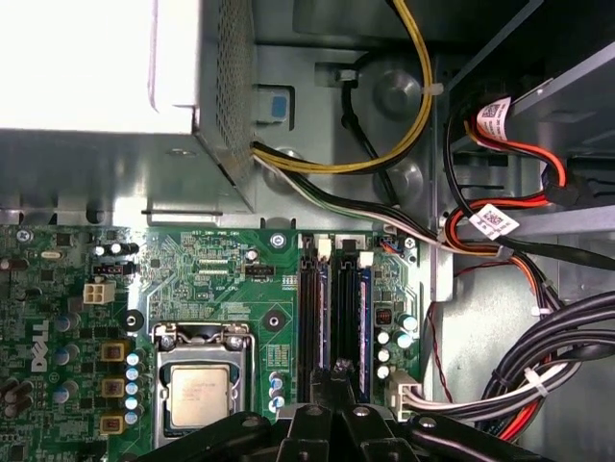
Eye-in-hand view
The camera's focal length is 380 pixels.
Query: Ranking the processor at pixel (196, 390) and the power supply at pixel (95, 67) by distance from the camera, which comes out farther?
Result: processor
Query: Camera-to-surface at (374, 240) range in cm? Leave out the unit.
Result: 21.2
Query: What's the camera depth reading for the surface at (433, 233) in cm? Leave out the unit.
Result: 20.5
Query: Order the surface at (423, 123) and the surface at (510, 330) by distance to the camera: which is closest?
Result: surface at (423, 123)
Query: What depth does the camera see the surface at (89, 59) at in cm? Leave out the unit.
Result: 6.5
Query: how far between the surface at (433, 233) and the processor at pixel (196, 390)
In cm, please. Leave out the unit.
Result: 15.0
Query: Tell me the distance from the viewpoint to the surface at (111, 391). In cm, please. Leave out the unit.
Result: 19.3
